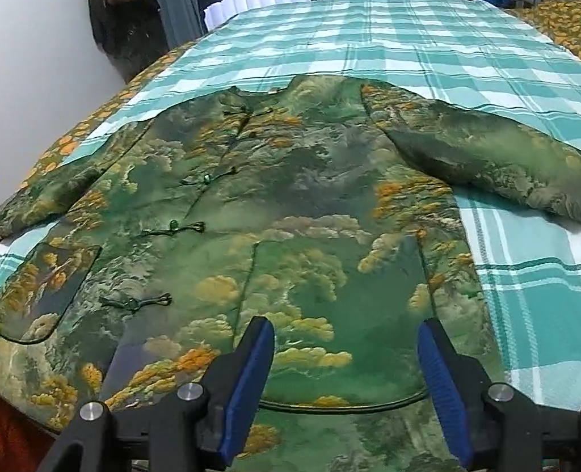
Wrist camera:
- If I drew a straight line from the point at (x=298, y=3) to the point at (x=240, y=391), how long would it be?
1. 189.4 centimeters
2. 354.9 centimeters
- 1
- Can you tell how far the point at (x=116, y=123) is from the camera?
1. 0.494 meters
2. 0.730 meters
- 2
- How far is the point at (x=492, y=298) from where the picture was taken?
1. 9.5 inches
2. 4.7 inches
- 1
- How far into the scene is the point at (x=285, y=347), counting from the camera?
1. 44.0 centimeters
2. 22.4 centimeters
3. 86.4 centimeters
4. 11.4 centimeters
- 2
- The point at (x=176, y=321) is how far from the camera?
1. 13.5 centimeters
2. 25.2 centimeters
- 2
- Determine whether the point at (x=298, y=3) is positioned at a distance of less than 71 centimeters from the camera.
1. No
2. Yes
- 1
